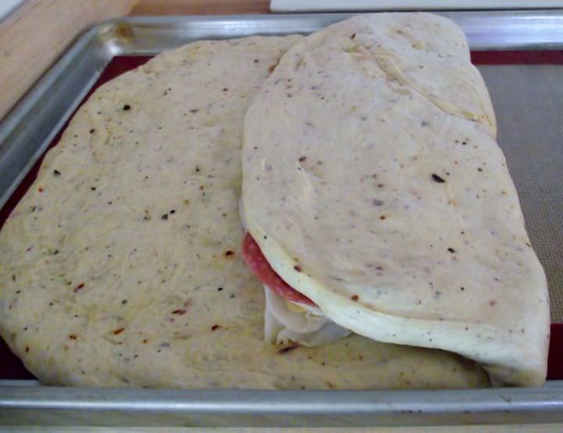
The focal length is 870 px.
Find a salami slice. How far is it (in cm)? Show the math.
Location: (269, 272)
Opposite edges: (242, 241), (313, 305)
Size in pixels = sqrt((313 - 242)^2 + (305 - 241)^2) = 96 px
Physical size: about 5.4 cm
Distance from the camera = focal length * physical size / size in pixels = 870 * 5.4 / 96 = 48.9 cm
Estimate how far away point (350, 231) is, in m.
0.484
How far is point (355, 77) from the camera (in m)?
0.592
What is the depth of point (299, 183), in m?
0.510
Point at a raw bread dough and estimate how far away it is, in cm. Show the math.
Location: (396, 195)
Opposite edges: (305, 38), (508, 382)
Size in pixels = sqrt((508 - 305)^2 + (382 - 38)^2) = 399 px
Physical size: about 23.3 cm
Distance from the camera = focal length * physical size / size in pixels = 870 * 23.3 / 399 = 50.8 cm
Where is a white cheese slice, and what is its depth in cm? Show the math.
Location: (298, 323)
Opposite edges: (264, 313), (349, 334)
Size in pixels = sqrt((349 - 264)^2 + (334 - 313)^2) = 88 px
Physical size: about 5.0 cm
Distance from the camera = focal length * physical size / size in pixels = 870 * 5.0 / 88 = 49.4 cm
